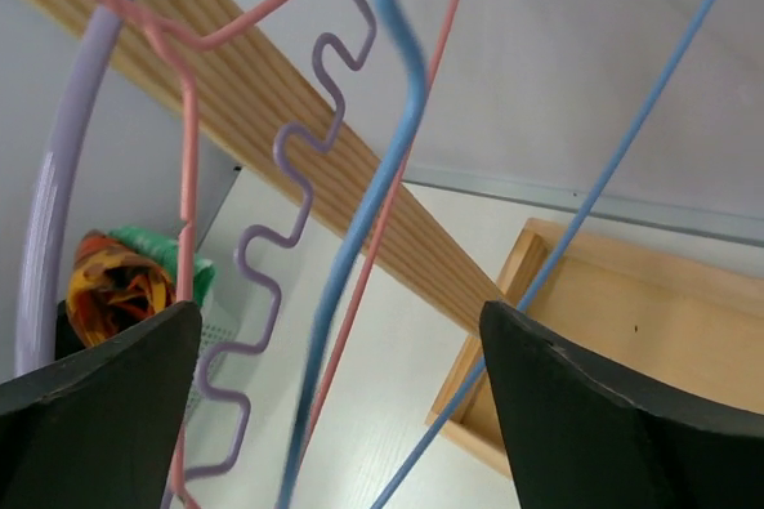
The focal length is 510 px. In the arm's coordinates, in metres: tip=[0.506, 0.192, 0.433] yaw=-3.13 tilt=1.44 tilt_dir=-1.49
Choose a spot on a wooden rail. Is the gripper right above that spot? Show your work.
Wooden rail: pixel (263, 90)
Going straight down, the gripper lands at: (568, 471)
Gap right in the image ≈ -0.031 m
Gap up in the image ≈ 0.101 m
Image right, in the arm's axes = (cos(yaw), sin(yaw)) = (cos(-3.13), sin(-3.13)) = (-1.000, -0.012)
Image up, in the arm's axes = (-sin(yaw), cos(yaw)) = (0.012, -1.000)
Move = gap right * image right + gap up * image up = -0.031 * (-1.000, -0.012) + 0.101 * (0.012, -1.000) = (0.032, -0.101) m
New position = tip + move = (0.506, 0.192) + (0.032, -0.101) = (0.538, 0.091) m
Distance to move = sqrt(0.032^2 + (-0.101)^2) = 0.106 m
Lined up (within 0.02 m)? 0.106 >= 0.02, so no
